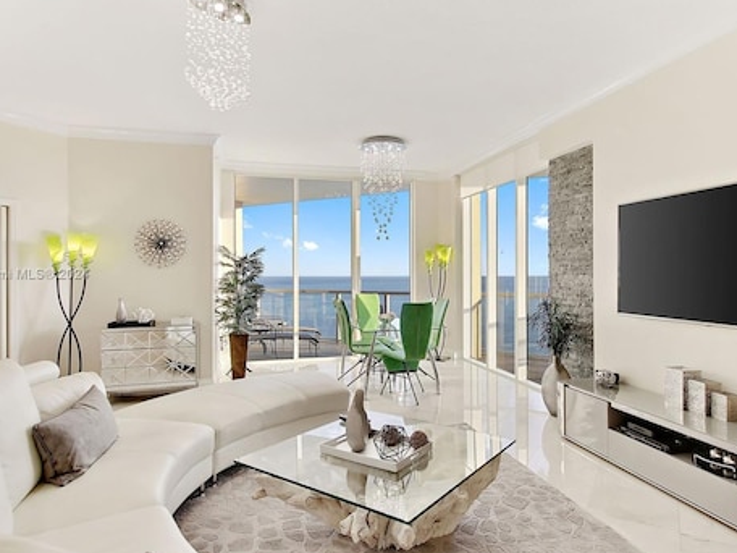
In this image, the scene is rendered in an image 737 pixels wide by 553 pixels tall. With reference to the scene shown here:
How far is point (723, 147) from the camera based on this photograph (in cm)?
303

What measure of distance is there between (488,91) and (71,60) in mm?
3099

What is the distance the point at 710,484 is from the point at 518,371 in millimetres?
3328

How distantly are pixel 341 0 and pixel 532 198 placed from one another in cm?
366

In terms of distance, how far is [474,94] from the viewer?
4315 millimetres

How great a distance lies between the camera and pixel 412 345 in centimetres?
531

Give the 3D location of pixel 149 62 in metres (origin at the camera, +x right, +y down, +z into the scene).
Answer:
(-1.53, -1.51, 3.75)

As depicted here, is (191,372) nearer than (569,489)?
No

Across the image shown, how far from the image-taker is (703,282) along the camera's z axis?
3136 mm

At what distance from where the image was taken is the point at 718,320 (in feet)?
9.93

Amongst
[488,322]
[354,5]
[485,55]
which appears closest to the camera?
[354,5]

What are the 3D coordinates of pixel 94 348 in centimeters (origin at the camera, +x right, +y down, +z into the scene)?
(-284, 75, 559)

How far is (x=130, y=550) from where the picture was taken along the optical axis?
1724 millimetres

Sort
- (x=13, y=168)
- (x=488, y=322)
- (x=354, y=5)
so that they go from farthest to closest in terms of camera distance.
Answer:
(x=488, y=322)
(x=13, y=168)
(x=354, y=5)

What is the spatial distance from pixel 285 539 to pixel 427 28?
2925mm

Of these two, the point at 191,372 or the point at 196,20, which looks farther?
the point at 191,372

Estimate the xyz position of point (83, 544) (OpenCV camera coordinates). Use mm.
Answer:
(-934, 881, 1771)

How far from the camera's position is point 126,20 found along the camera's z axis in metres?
3.13

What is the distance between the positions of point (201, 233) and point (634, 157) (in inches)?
172

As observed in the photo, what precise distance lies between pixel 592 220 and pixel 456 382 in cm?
264

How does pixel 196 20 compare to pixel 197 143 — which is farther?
pixel 197 143

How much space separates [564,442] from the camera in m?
3.86

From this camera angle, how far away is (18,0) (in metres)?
2.94
